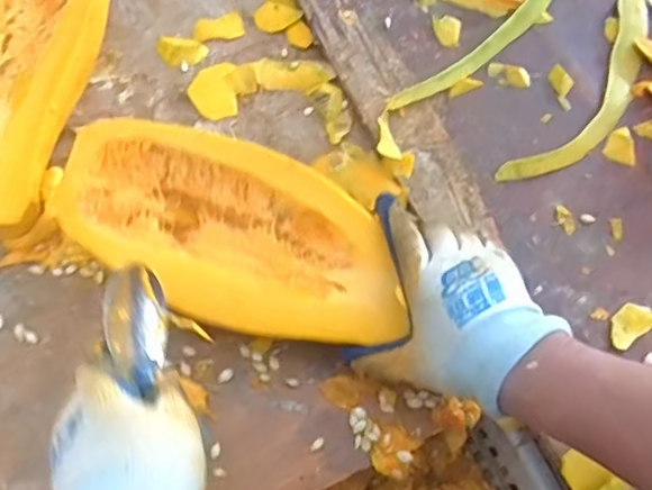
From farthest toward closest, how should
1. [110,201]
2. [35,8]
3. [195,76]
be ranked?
[195,76] > [35,8] > [110,201]

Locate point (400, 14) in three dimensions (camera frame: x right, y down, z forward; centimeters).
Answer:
(7.4, -23.0, 65.1)

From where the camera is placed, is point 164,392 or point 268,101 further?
point 268,101

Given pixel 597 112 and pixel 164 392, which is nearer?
pixel 164 392

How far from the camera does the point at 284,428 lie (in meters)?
0.49

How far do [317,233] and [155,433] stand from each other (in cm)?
21.2

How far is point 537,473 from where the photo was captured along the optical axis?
1.643 feet

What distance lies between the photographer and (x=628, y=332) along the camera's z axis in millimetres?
530

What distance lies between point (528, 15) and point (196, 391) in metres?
0.48

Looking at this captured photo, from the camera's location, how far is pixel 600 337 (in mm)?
530

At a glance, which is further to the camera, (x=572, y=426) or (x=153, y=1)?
(x=153, y=1)

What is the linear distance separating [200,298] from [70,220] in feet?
0.35

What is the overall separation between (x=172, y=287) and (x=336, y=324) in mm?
122

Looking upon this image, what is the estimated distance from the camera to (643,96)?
63.0 centimetres

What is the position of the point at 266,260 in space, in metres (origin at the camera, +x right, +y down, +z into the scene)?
(-0.044, 0.011, 0.487)

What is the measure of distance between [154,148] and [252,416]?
21.3 centimetres

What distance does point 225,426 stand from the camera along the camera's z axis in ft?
1.61

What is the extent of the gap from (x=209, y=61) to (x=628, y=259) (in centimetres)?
41.9

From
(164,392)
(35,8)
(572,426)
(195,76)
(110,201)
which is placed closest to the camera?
(164,392)

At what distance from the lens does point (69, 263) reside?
53.4cm

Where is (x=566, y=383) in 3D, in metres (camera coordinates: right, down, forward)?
(0.145, 0.084, 0.395)

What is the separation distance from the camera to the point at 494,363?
41.6cm

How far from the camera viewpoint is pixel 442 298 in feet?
1.43
